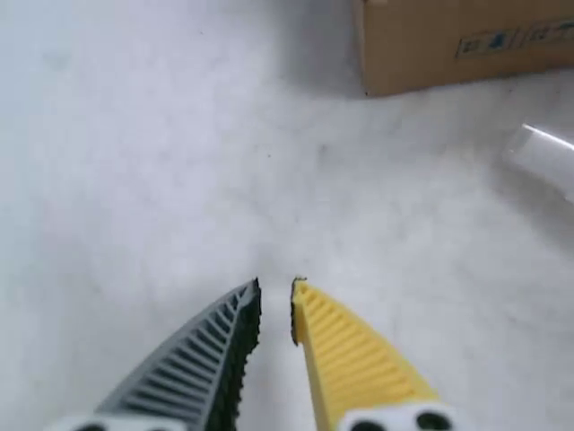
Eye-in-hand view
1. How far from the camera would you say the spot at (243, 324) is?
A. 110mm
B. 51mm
A
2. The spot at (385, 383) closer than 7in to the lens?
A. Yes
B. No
A
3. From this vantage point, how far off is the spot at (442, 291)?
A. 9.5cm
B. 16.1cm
B
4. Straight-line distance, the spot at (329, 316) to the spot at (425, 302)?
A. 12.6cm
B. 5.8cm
B
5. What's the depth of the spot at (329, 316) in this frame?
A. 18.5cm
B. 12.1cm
B
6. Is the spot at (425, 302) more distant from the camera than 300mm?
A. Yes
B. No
B
